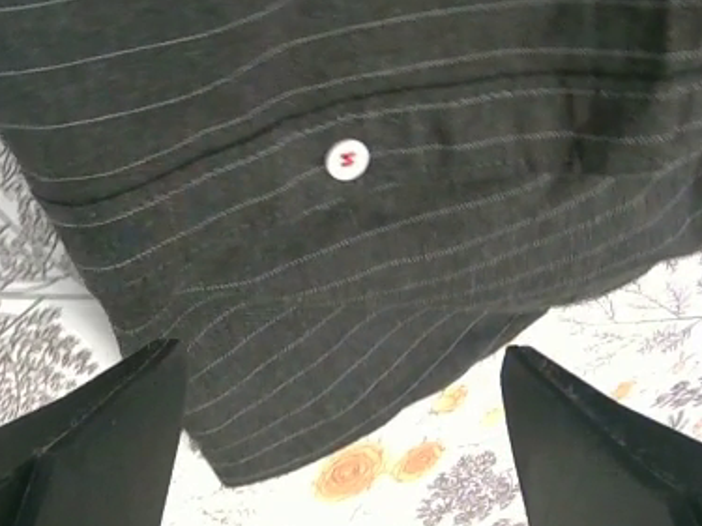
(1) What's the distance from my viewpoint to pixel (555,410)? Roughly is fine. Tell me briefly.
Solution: 11 cm or so.
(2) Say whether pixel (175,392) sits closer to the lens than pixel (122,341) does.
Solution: yes
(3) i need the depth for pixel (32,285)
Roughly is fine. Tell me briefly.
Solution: About 20 cm from the camera.
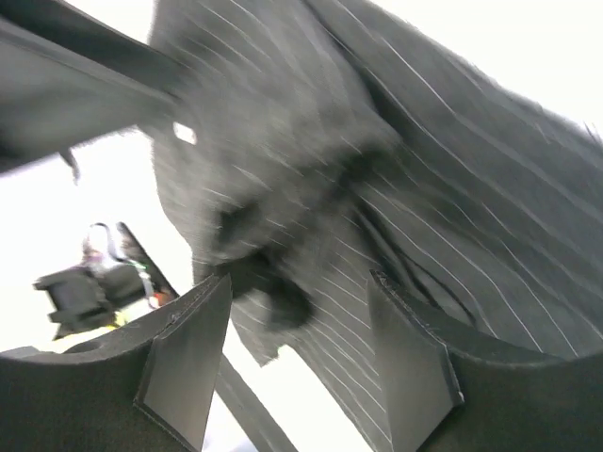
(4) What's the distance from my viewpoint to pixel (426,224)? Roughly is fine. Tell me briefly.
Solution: 18 cm or so.
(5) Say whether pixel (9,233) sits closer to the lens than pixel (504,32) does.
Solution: no
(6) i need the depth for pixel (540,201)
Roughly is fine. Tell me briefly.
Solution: About 14 cm from the camera.
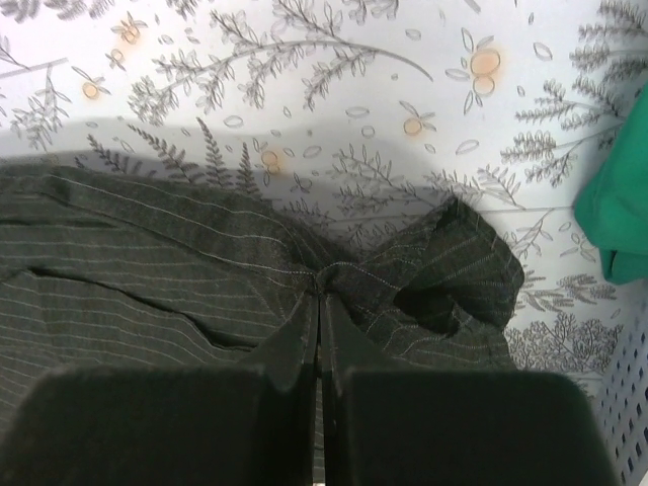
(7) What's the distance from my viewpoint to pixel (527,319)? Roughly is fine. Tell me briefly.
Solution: 24 cm or so.
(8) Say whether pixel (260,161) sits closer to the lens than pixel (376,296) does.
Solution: no
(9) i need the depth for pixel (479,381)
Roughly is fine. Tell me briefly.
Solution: About 3 cm from the camera.
